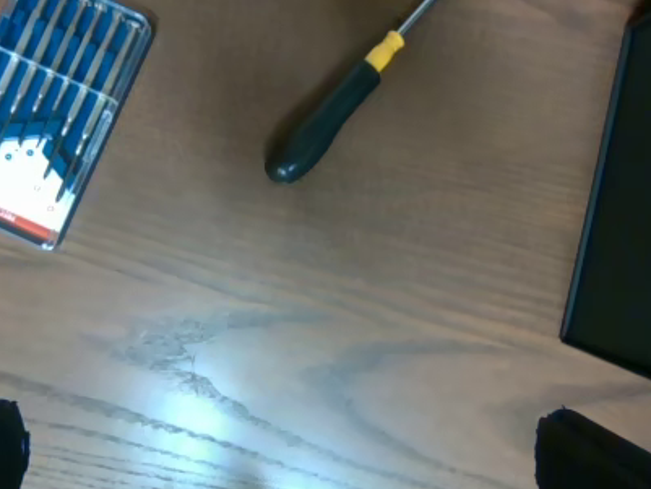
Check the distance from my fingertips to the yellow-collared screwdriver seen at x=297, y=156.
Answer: 19.0cm
